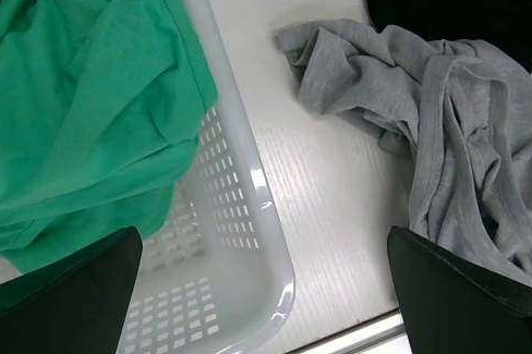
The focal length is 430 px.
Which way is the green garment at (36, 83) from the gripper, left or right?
Confirmed: left.
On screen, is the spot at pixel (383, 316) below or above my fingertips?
In the camera image, the spot at pixel (383, 316) is below the fingertips.
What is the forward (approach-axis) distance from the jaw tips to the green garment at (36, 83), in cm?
The green garment at (36, 83) is 10.3 cm ahead.
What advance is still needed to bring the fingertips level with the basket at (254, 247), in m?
0.053 m.
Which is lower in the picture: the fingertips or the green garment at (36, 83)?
In the picture, the fingertips appear lower than the green garment at (36, 83).
